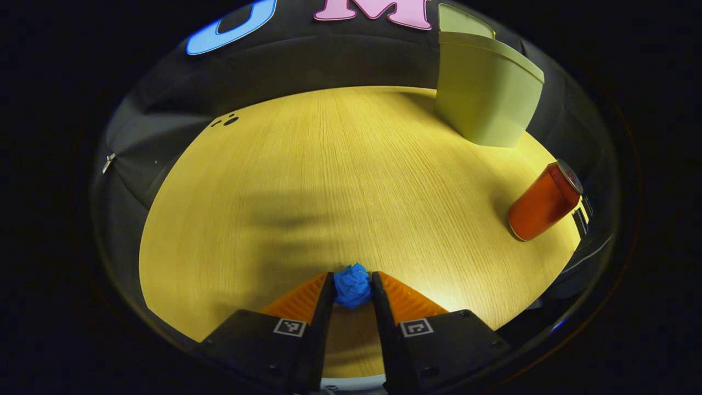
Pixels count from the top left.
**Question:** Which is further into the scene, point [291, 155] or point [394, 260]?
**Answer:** Point [291, 155]

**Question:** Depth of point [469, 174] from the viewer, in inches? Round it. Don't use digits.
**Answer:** Eight inches

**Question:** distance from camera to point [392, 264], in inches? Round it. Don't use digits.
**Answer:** Six inches

